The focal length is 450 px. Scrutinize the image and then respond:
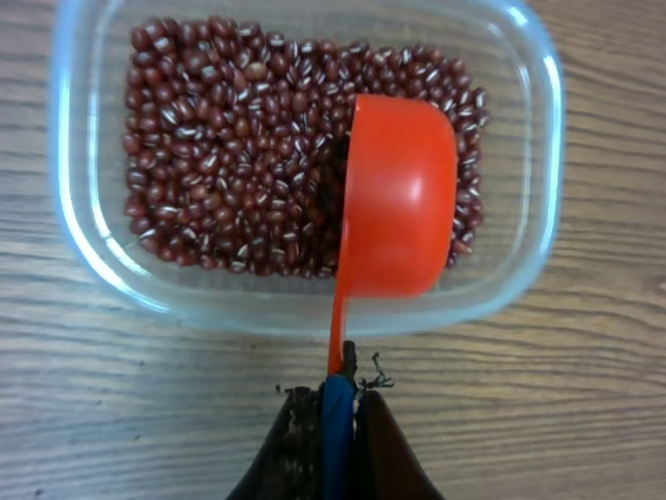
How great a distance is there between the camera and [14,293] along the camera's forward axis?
18.3 centimetres

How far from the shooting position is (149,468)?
0.197 metres

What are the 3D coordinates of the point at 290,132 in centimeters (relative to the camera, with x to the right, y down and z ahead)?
(-1.5, -4.2, 16.1)

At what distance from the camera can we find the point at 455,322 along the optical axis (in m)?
0.228

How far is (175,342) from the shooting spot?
0.649ft

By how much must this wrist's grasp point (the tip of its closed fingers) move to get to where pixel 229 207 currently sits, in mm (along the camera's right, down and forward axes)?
(-38, -49, 60)

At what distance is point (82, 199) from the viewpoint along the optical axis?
0.122 metres

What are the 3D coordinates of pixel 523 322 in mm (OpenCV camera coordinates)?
(103, 39, 238)

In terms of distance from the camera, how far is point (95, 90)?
0.416ft

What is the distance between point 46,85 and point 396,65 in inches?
5.49

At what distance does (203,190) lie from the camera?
0.150 m

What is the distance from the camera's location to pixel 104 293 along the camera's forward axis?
191 millimetres

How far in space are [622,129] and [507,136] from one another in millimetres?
77

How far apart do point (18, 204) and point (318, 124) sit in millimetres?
124

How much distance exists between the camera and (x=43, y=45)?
18.2 cm

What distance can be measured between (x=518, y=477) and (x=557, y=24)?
9.70 inches

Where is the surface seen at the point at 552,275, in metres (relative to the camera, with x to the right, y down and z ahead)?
(0.120, 0.014, 0.241)

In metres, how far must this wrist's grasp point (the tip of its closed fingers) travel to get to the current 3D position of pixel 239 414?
0.126

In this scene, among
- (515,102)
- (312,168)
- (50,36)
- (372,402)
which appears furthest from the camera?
(515,102)

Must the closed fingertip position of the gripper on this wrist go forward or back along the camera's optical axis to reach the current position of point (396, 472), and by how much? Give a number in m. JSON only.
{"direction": "back", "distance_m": 0.035}

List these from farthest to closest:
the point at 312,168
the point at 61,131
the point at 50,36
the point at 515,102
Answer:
the point at 515,102, the point at 50,36, the point at 312,168, the point at 61,131

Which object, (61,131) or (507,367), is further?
(507,367)

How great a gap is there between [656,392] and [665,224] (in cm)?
10.1

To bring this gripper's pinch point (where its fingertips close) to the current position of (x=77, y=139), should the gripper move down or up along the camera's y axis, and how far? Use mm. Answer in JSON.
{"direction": "up", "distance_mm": 64}

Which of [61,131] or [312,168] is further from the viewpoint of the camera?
[312,168]

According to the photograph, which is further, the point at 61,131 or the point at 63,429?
the point at 63,429

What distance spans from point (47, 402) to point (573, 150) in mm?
280
